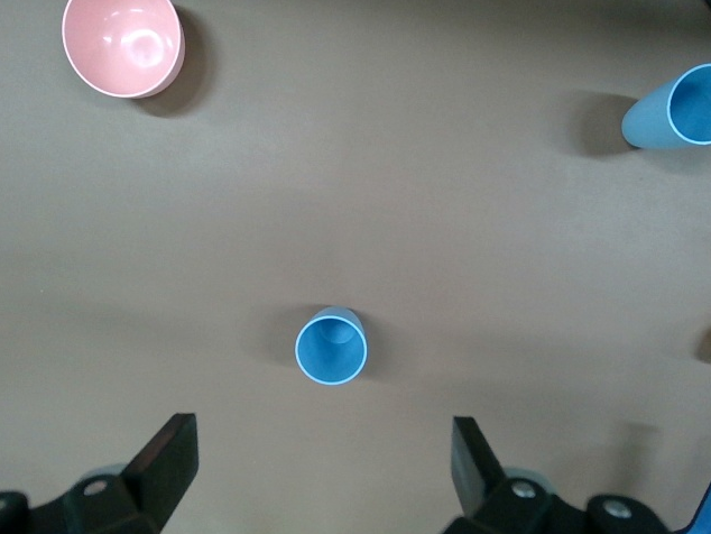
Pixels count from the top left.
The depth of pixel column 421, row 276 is 566 mm.
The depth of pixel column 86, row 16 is 501 mm.
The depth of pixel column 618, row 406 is 579 mm.
